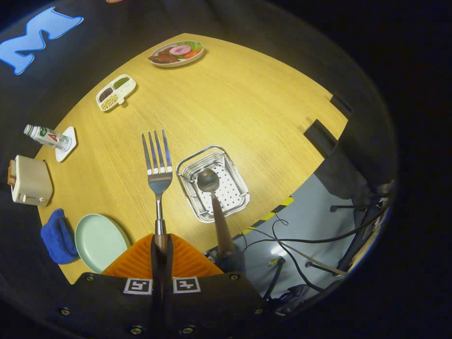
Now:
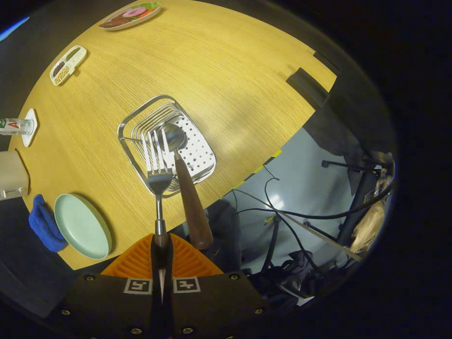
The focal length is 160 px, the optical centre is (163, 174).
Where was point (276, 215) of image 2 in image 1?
[280, 258]
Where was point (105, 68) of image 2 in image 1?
[153, 107]
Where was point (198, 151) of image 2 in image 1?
[229, 193]
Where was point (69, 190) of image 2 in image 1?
[97, 212]
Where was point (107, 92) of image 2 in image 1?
[153, 130]
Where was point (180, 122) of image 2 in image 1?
[217, 168]
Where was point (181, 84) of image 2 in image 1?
[220, 135]
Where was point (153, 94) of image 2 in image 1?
[196, 140]
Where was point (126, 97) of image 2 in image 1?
[171, 138]
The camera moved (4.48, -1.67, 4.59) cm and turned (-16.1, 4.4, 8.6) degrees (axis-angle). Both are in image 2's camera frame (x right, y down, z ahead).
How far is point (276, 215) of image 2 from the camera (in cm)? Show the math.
In image 1: (280, 258)
Lens distortion: too large to triangulate
Depth by eye ≈ 90.3 cm
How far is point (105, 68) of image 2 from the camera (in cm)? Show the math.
In image 1: (153, 107)
Lens distortion: too large to triangulate
Depth by eye ≈ 29.3 cm
